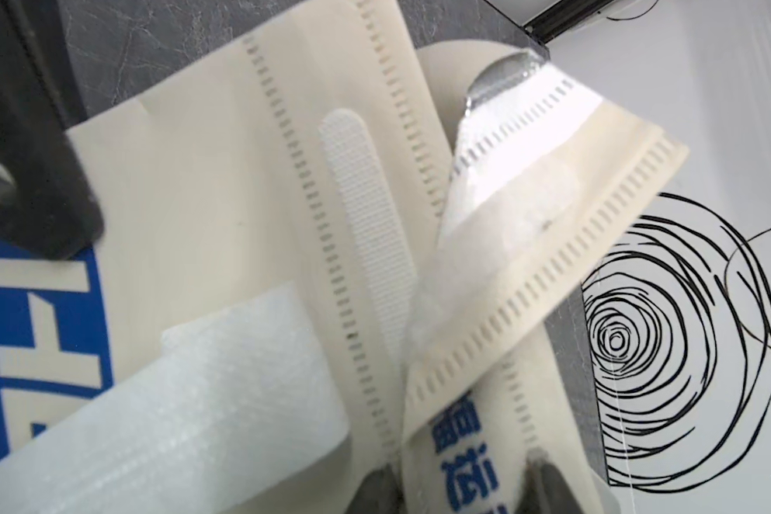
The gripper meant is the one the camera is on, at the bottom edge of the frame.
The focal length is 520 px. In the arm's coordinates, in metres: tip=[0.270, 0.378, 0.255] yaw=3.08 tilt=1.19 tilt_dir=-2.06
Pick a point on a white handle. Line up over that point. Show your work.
White handle: pixel (168, 415)
Spot straight below the gripper: (467, 490)
Offset right in the image ≈ -0.041 m
Offset up in the image ≈ 0.012 m
Image right, in the arm's axes = (cos(yaw), sin(yaw)) = (cos(3.08), sin(3.08)) = (-0.998, 0.062)
Image up, in the arm's axes = (-sin(yaw), cos(yaw)) = (-0.062, -0.998)
Move = offset right · image right + offset up · image up = -0.041 · (-0.998, 0.062) + 0.012 · (-0.062, -0.998) = (0.040, -0.015) m
Goal = tip + move = (0.270, 0.378) + (0.040, -0.015) = (0.310, 0.363) m
Length of the move = √(0.040² + (-0.015)²) = 0.043 m
Lined up already (within 0.02 m)? 0.043 ≥ 0.02, so no
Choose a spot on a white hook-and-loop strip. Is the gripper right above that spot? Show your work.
White hook-and-loop strip: pixel (369, 221)
Spot straight below the gripper: (467, 490)
Offset right in the image ≈ -0.031 m
Offset up in the image ≈ 0.038 m
Image right, in the arm's axes = (cos(yaw), sin(yaw)) = (cos(3.08), sin(3.08)) = (-0.998, 0.062)
Image up, in the arm's axes = (-sin(yaw), cos(yaw)) = (-0.062, -0.998)
Move = offset right · image right + offset up · image up = -0.031 · (-0.998, 0.062) + 0.038 · (-0.062, -0.998) = (0.029, -0.040) m
Goal = tip + move = (0.270, 0.378) + (0.029, -0.040) = (0.299, 0.338) m
Length of the move = √(0.029² + (-0.040)²) = 0.049 m
Lined up (within 0.02 m)? 0.049 ≥ 0.02, so no
